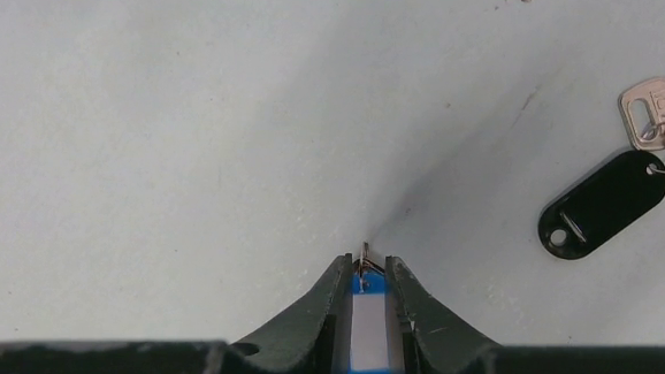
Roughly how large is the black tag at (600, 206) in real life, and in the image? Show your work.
Real size ~ 4.9 cm
Edges: (544, 247), (662, 162)
Size in the image = sqrt((662 - 544)**2 + (247 - 162)**2) = 145 px
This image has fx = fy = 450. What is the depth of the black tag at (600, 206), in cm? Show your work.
Distance from the camera = focal length * real size / size in the image = 450 * 4.9 / 145 = 15.2 cm
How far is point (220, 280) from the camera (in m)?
0.171
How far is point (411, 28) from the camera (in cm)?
16.1
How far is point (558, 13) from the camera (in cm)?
15.7
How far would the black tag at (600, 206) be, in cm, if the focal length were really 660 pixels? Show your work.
Distance from the camera = focal length * real size / size in the image = 660 * 4.9 / 145 = 22.3 cm
